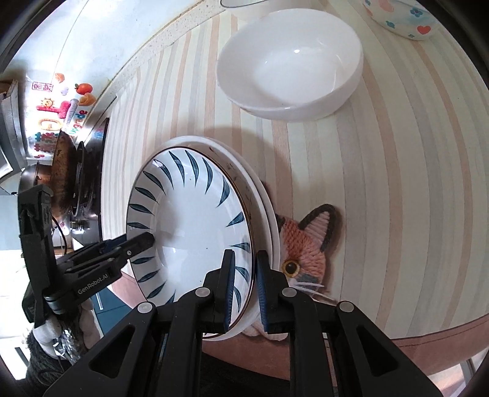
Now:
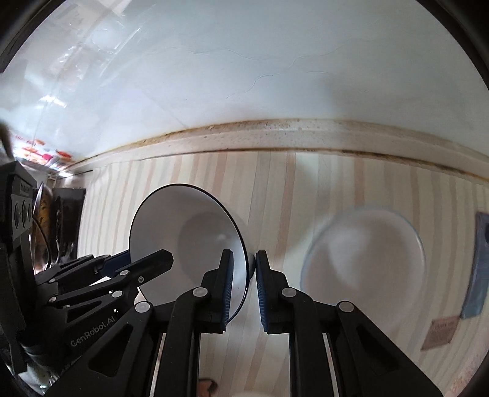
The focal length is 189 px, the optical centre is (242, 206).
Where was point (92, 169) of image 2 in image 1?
[115, 97]
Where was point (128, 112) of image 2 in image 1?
out of view
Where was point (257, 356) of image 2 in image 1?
[393, 121]
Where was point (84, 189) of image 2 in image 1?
[107, 118]
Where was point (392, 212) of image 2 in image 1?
out of view
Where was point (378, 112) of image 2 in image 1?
out of view
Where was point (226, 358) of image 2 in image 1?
[353, 147]
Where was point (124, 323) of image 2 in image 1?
on the gripper
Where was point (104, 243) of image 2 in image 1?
[135, 130]
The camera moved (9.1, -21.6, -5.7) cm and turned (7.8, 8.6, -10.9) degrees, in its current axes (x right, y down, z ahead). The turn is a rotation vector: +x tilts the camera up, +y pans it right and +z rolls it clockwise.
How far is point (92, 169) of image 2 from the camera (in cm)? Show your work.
In image 1: (115, 97)
Lens distortion: too large to triangulate
Depth: about 41.2 cm
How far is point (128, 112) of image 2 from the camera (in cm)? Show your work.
In image 1: out of view, so can't triangulate
Depth: about 19.0 cm
